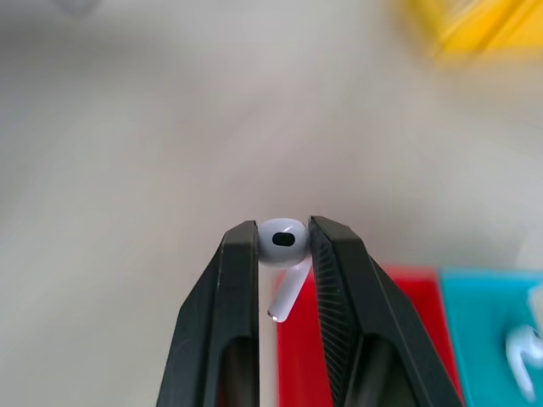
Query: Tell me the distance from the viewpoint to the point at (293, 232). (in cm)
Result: Around 9.9 cm.
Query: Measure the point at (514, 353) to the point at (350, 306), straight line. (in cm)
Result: ~17.1 cm
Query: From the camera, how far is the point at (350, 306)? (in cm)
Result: 6.2 cm, roughly.
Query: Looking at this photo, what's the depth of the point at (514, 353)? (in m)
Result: It's about 0.174 m away.
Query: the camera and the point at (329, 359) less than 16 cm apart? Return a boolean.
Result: true
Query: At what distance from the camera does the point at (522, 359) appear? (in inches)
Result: That's 6.9 in.
